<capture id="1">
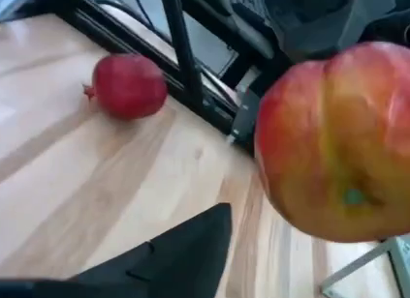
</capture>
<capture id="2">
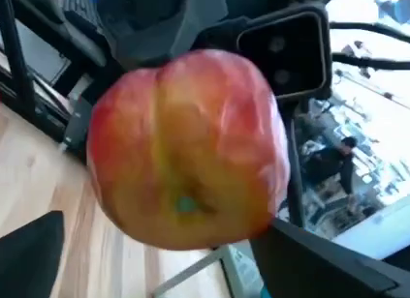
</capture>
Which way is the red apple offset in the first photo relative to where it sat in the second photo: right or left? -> right
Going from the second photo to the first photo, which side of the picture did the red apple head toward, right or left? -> right
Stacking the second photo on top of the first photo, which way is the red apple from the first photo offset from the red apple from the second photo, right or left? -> right
